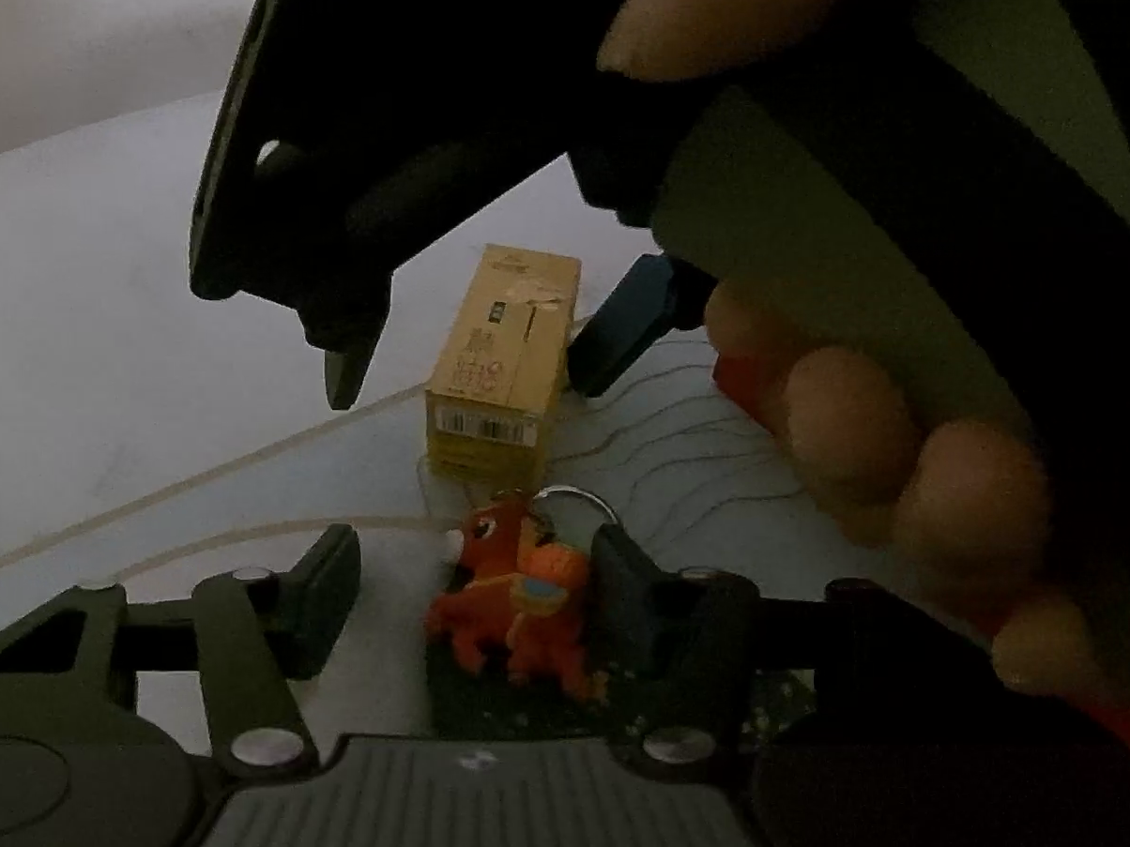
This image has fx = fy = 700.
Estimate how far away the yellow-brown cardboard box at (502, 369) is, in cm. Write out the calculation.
Real span ≈ 2.9 cm
Opposite edges: (439, 355), (560, 382)
Apparent span = √((560 - 439)² + (382 - 355)²) = 124 px
Depth = focal length · real span / apparent span = 700 · 2.9 / 124 = 16.4 cm
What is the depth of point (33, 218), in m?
0.259
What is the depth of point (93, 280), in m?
0.230
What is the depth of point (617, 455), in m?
0.191
